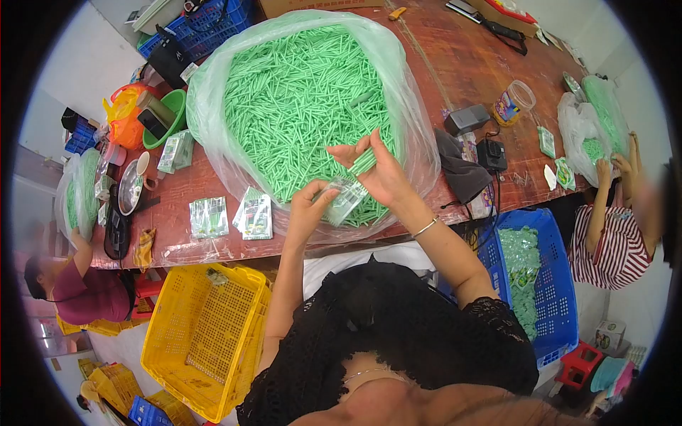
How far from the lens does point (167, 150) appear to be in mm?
465

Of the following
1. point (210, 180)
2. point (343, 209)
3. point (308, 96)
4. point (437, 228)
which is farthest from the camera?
point (210, 180)

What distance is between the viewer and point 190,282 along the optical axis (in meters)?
0.726

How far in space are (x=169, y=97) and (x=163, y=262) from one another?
601 millimetres

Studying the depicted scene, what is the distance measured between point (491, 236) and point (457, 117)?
1.314 ft

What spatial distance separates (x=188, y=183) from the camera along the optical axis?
53.0 cm

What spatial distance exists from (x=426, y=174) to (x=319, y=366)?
1.285 ft

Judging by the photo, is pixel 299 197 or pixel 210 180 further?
pixel 210 180

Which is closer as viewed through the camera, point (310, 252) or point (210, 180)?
point (210, 180)

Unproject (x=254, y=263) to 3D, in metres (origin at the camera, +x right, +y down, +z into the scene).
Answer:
(-0.371, 0.199, 0.810)

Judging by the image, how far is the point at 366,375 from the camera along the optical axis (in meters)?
0.190

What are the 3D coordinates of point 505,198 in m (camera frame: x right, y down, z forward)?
(0.431, -0.042, 0.476)

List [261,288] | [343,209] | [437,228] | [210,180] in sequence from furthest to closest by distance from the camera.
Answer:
1. [261,288]
2. [210,180]
3. [343,209]
4. [437,228]

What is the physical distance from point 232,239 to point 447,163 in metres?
0.558

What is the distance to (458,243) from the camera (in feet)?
1.124

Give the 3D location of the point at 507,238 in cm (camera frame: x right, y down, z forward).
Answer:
(68.4, 10.3, 73.2)

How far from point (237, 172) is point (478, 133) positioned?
65.3cm

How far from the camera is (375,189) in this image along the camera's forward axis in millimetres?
366

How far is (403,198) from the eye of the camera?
34.4 centimetres

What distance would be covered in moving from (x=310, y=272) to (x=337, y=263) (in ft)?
0.260

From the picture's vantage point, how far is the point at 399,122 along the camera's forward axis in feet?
1.446

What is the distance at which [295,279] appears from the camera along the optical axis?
39.3 centimetres

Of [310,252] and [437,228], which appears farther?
[310,252]
